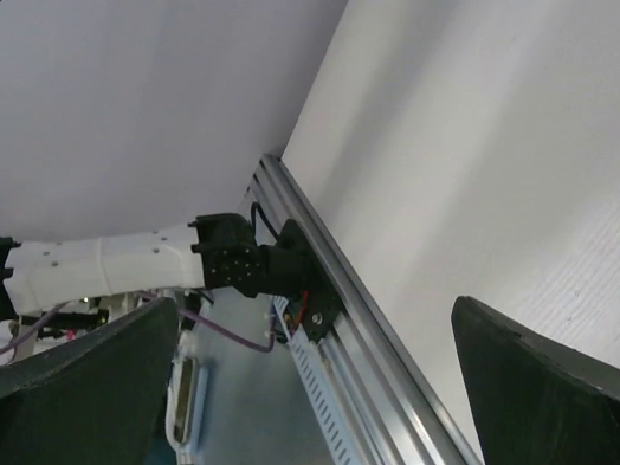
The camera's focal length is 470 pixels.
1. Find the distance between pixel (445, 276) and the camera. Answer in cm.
It's 39 cm away.
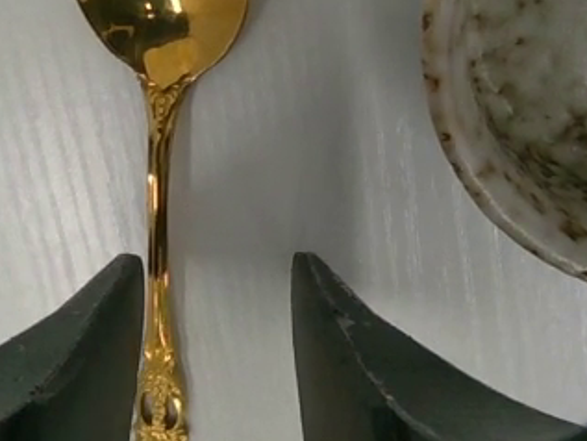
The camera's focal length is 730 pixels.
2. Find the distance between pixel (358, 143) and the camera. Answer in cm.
It's 14 cm away.
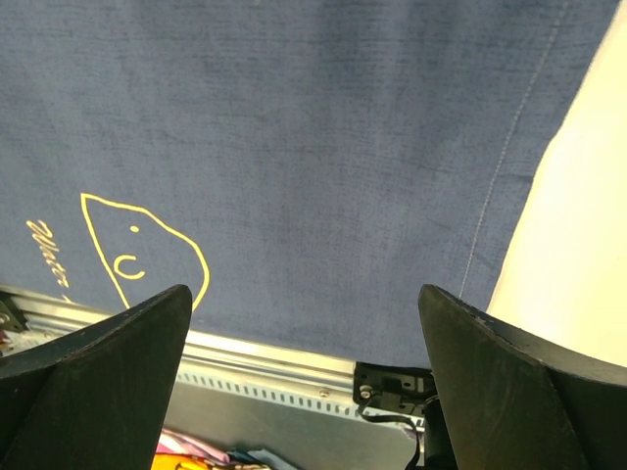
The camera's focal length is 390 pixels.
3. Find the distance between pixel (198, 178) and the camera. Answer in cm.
It's 27 cm away.
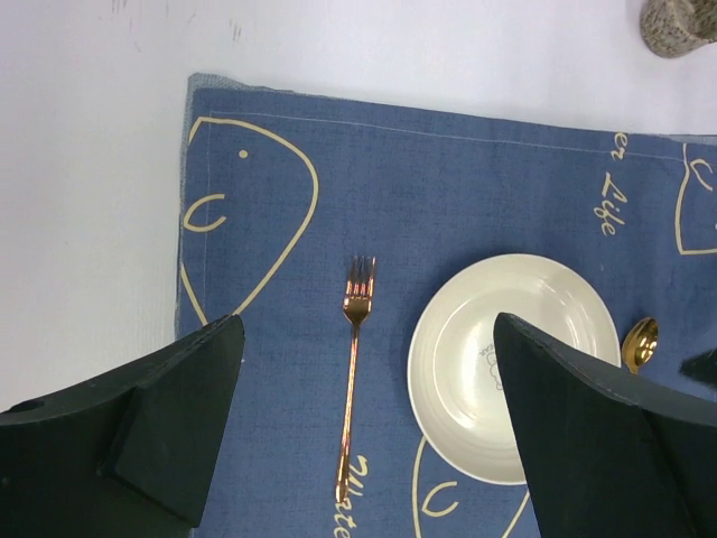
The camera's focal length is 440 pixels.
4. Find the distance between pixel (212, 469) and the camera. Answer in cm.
It's 12 cm away.
